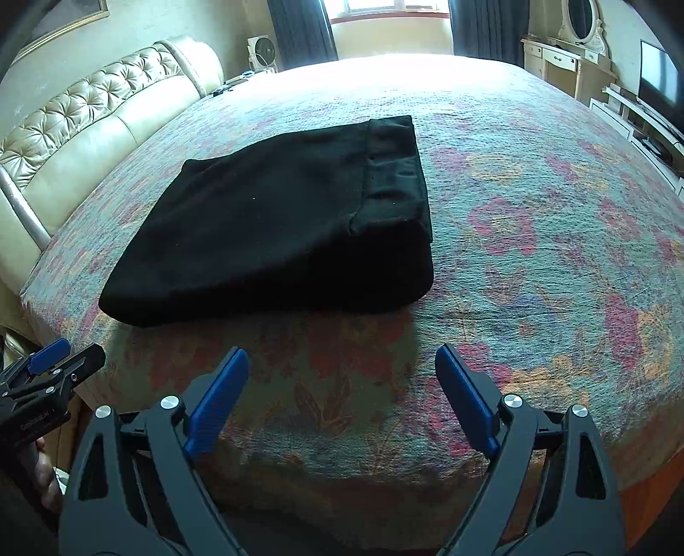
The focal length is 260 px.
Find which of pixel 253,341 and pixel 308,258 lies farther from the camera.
pixel 253,341
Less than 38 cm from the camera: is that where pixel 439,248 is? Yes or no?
yes
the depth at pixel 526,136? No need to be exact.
33 cm
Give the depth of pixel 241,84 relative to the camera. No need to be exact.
129 cm
